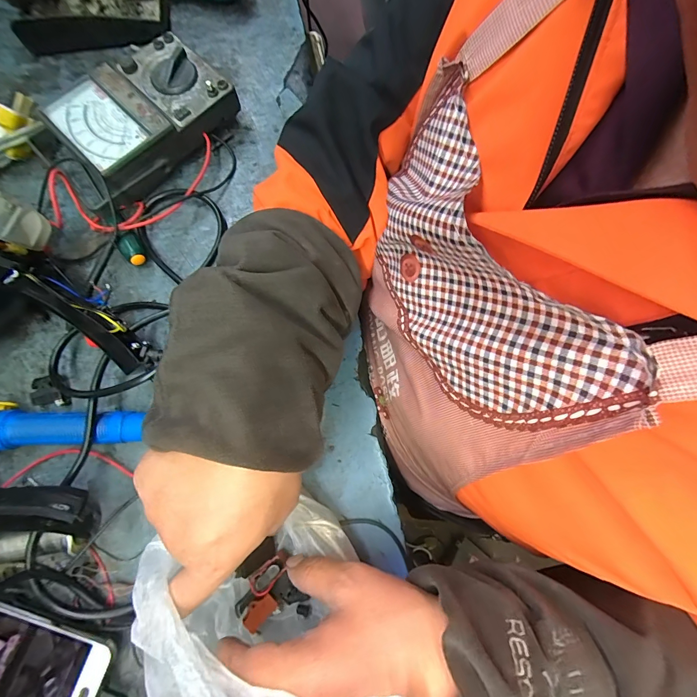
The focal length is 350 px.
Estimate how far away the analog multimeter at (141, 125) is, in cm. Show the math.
Opposite edges: (96, 213), (239, 99)
Physical size: about 19.1 cm
Size in pixels = sqrt((239 - 96)^2 + (213 - 99)^2) = 183 px
Depth = focal length * physical size / size in pixels = 350 * 19.1 / 183 = 36.5 cm
